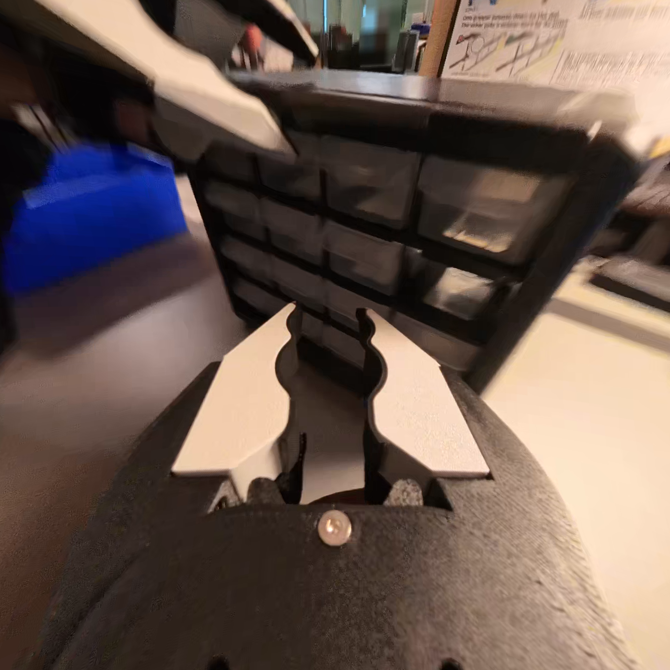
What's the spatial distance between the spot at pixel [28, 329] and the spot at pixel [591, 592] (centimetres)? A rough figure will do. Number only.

49

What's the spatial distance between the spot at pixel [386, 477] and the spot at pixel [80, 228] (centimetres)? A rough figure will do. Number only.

50

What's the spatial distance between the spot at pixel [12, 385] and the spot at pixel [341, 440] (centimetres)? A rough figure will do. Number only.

32

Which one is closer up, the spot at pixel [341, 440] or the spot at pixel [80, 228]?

spot at pixel [341, 440]

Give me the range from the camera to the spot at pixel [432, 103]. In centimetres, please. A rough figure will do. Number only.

10

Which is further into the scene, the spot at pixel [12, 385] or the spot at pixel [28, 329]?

spot at pixel [28, 329]

